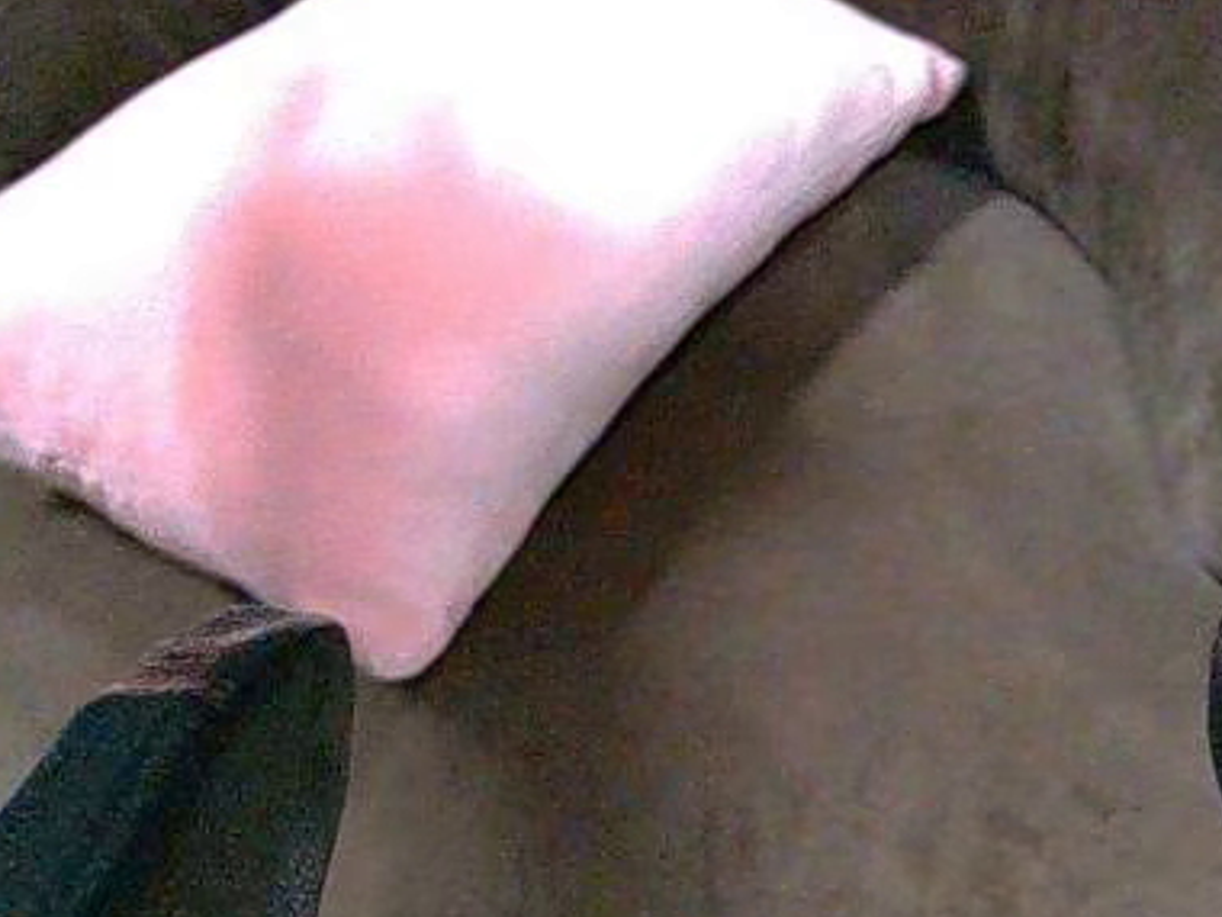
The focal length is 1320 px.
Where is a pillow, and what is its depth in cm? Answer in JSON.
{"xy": [393, 262], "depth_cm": 45.8}
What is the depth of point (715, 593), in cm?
48.1
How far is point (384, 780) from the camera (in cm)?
45.3
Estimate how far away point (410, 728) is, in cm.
46.3
